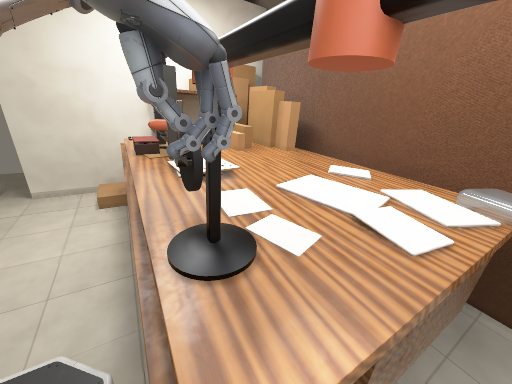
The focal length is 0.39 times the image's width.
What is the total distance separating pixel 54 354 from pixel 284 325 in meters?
1.263

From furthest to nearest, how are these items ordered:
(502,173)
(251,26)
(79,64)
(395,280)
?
(79,64), (502,173), (395,280), (251,26)

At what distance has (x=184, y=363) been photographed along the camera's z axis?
14.15 inches

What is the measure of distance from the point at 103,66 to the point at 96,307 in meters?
2.452

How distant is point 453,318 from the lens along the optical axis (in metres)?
1.273

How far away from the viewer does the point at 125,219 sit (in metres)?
2.179

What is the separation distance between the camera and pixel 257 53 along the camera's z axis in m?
0.302

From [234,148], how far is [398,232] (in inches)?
64.65

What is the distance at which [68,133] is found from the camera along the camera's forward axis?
2408 millimetres

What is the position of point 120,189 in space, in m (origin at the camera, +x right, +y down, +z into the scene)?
(-1.593, -0.029, 2.528)

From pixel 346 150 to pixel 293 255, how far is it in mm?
1752

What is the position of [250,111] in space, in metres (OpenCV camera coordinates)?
(-0.067, -0.984, 2.629)

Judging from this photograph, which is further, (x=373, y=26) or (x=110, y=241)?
(x=110, y=241)

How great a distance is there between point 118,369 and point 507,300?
217.5cm

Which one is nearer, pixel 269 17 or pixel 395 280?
pixel 269 17

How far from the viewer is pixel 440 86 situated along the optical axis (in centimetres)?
143.2

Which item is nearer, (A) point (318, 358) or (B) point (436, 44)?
(A) point (318, 358)

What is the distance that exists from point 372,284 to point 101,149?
3.092 meters

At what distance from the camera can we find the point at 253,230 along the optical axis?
2.466ft

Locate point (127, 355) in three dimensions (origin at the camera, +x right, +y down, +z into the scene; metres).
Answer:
(-0.616, 0.783, 1.030)

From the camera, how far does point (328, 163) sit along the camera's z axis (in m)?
1.842

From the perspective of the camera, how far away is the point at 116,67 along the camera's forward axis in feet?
7.952

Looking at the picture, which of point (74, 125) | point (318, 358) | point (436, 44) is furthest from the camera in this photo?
point (74, 125)
